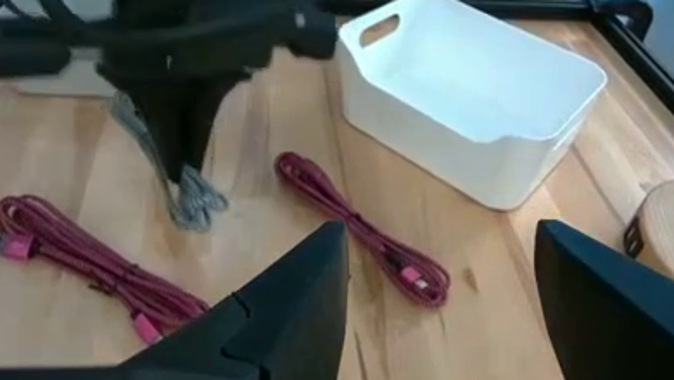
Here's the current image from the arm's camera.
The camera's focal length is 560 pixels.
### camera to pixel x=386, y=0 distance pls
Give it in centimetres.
62.4 centimetres

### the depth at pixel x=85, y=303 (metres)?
0.355 metres

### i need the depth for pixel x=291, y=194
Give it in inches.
16.8 inches

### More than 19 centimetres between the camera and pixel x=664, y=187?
Yes

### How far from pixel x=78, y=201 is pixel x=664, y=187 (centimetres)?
43.0 centimetres

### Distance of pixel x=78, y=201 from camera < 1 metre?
Yes

